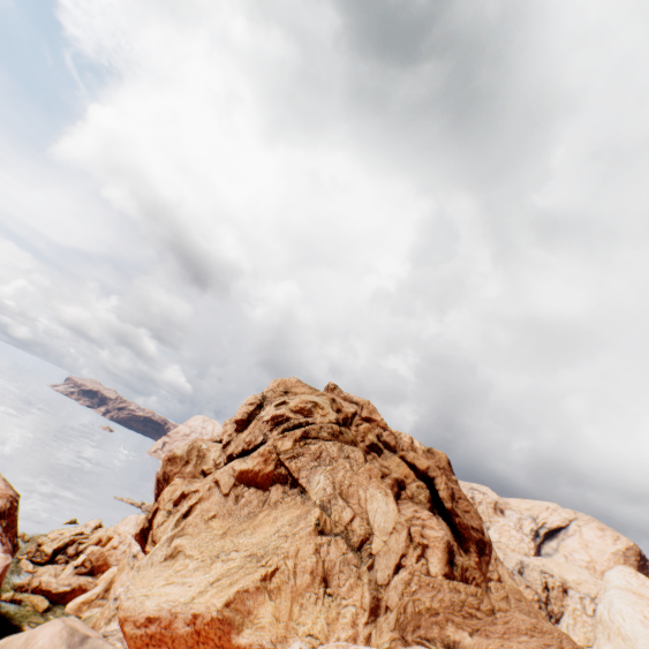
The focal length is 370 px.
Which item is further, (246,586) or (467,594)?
(467,594)

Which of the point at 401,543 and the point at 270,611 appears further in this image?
the point at 401,543

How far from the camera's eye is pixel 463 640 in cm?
2208

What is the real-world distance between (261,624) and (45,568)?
4544 centimetres

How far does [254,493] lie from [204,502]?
4.20 meters

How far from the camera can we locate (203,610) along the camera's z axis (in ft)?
73.0

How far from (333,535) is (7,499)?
30.7 meters

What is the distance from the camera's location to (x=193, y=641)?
22.1 meters

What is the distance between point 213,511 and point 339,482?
11.0 metres

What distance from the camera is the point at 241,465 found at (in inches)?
1281

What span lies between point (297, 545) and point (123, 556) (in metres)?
44.4

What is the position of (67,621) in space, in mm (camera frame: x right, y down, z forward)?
(-1178, 1392, 1583)

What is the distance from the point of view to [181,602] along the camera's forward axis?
2319 centimetres

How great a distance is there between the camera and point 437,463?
155 feet

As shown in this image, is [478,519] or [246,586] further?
[478,519]

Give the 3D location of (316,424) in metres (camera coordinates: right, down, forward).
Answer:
(-0.90, 10.82, 36.65)

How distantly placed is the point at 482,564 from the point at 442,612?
19.3 m

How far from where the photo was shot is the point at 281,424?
117ft

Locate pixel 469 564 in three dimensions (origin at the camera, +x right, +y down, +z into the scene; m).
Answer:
(14.64, 25.06, 36.94)

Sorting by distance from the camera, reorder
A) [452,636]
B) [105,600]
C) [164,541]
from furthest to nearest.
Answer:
[105,600] > [164,541] > [452,636]

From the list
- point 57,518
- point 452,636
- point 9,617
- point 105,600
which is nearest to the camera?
point 452,636

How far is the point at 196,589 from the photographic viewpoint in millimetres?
23917

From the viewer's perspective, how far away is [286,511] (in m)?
29.8
